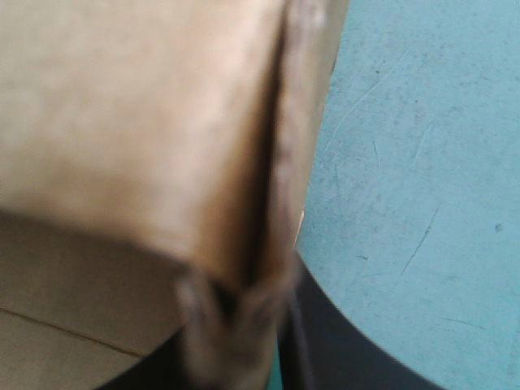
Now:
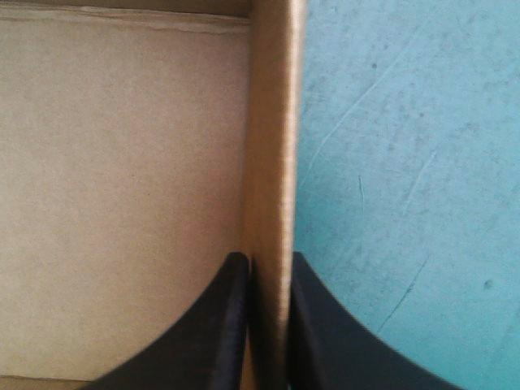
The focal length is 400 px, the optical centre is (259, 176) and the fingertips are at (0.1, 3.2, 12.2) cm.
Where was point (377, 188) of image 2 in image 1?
[389, 150]
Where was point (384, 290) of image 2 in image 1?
[405, 232]
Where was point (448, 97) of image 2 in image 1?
[434, 91]
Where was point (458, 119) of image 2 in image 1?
[445, 104]
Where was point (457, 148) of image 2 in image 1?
[448, 123]
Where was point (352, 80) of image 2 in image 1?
[362, 80]
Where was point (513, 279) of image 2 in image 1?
[519, 223]
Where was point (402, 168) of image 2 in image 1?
[407, 136]
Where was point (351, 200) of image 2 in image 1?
[368, 158]
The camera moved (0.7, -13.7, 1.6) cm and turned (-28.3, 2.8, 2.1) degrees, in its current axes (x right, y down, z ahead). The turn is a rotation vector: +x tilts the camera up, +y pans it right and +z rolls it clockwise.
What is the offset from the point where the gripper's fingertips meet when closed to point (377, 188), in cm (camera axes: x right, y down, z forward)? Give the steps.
Match in image 1: (389, 150)
Lens distortion: small
Without the rotation = (389, 150) rotated by (28.3, -2.8, -2.1) degrees = (383, -77)
Disparity in y = -77 - 188 = -265 px
Pixels from centre = -77 - 176 = -253 px
Depth = (focal length * move down - pixels from centre * move ahead) / disparity = (400 * (-13.7) - (-253) * 1.6) / (-265) = (-5480 - (-404.8)) / (-265) = -5075.2 / (-265) = 19.2 cm
Right of the camera = (x - centre x) * depth / focal length = (377 - 259) * 19.2 / 400 = 5.7 cm
Down from the camera = (y - centre y) * depth / focal length = (188 - 176) * 19.2 / 400 = 0.6 cm
Offset = (right, down, depth) - fingertips = (5.7, 0.6, 19.2) - (0.1, 3.2, 12.2) = (5.6, -2.6, 7.0) cm
Between the fingers? no
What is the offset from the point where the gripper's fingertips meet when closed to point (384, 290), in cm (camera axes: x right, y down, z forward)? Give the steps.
Match in image 1: (405, 232)
Lens distortion: small
Without the rotation = (405, 232) rotated by (28.3, -2.8, -2.1) degrees = (389, 23)
Disparity in y = 23 - 290 = -267 px
Pixels from centre = 23 - 176 = -153 px
Depth = (focal length * move down - pixels from centre * move ahead) / disparity = (400 * (-13.7) - (-153) * 1.6) / (-267) = (-5480 - (-244.8)) / (-267) = -5235.2 / (-267) = 19.6 cm
Right of the camera = (x - centre x) * depth / focal length = (384 - 259) * 19.6 / 400 = 6.1 cm
Down from the camera = (y - centre y) * depth / focal length = (290 - 176) * 19.6 / 400 = 5.6 cm
Offset = (right, down, depth) - fingertips = (6.1, 5.6, 19.6) - (0.1, 3.2, 12.2) = (6.0, 2.4, 7.4) cm
Between the fingers? no
